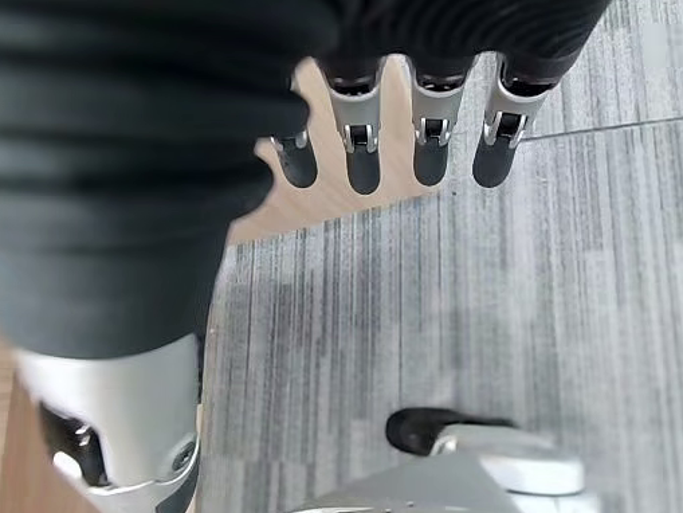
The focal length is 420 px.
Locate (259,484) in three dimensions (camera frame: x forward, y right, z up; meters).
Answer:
(0.669, -0.135, -0.373)

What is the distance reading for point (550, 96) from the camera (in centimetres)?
66.6

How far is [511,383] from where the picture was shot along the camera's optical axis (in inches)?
23.19

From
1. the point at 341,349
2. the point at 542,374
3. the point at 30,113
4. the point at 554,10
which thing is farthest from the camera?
the point at 341,349

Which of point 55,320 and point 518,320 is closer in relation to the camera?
point 55,320

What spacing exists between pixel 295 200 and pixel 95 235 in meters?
0.57

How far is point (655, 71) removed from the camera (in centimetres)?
62.2

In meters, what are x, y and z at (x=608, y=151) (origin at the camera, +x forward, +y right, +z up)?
(0.620, 0.388, 0.153)

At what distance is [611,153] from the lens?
2.029 feet

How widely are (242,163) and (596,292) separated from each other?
0.64 meters

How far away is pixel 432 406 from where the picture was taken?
2.019ft

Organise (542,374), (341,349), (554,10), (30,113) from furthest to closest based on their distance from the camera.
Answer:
(341,349) → (542,374) → (554,10) → (30,113)

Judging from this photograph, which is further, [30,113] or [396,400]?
[396,400]

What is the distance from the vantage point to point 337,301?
27.67 inches

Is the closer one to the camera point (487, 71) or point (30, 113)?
point (30, 113)

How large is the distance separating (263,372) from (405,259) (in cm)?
31.0

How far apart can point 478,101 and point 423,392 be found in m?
0.48

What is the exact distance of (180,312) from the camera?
0.06 meters

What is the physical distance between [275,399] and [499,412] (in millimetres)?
354

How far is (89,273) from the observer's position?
4.9 cm

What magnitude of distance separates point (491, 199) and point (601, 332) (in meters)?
0.25

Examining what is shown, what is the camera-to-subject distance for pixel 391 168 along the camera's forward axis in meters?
0.56

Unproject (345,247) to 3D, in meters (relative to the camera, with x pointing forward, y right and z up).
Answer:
(0.721, 0.006, 0.014)
